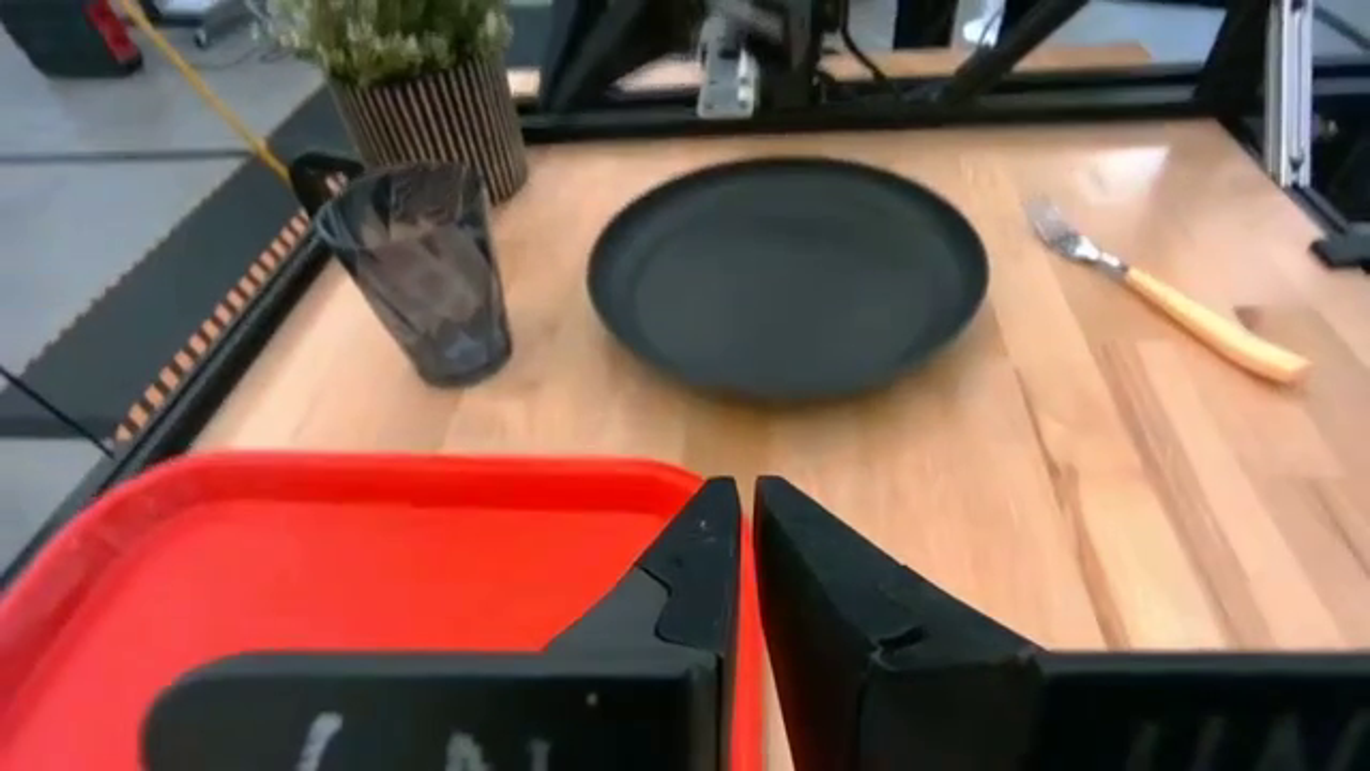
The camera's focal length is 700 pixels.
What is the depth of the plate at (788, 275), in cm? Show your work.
Real size ≈ 24.6 cm
Edges: (589, 280), (987, 280)
Size in the image = 987 − 589 = 398 px
Depth = focal length × real size / size in the image = 700 × 24.6 / 398 = 43.3 cm
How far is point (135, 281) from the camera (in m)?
2.20
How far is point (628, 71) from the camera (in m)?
0.34
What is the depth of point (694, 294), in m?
0.46
